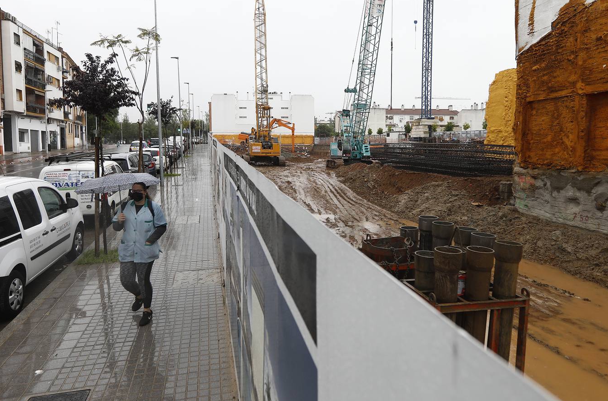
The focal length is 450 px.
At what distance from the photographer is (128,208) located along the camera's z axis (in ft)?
19.9

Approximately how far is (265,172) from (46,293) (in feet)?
71.1

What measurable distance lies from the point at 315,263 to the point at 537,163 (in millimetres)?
12337

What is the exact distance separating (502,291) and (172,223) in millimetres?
10850

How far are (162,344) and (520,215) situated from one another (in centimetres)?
1044

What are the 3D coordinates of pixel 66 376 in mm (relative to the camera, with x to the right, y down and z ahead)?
(-2513, 1860, 4712)

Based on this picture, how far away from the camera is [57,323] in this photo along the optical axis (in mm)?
5997

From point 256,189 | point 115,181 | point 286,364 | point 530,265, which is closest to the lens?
point 286,364

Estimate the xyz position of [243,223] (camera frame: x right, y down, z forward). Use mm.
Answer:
(-459, 174, 3384)

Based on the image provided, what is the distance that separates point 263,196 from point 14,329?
531 centimetres

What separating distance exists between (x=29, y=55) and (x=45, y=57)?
22.3 feet

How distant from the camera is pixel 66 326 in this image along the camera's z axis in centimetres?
591

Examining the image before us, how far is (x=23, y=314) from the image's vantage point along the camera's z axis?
20.5 feet

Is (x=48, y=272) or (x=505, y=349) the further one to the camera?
(x=48, y=272)

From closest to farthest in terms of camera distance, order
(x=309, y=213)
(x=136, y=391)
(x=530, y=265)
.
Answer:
(x=309, y=213) < (x=136, y=391) < (x=530, y=265)

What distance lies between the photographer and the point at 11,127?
49357 mm

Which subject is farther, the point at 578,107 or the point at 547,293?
the point at 578,107

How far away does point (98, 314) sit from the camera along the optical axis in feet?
20.8

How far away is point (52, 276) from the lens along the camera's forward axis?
329 inches

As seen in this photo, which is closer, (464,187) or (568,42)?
(568,42)

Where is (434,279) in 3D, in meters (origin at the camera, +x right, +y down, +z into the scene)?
(0.92, 0.56, 3.14)

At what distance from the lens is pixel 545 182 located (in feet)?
38.0

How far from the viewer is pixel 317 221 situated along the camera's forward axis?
3.82 ft
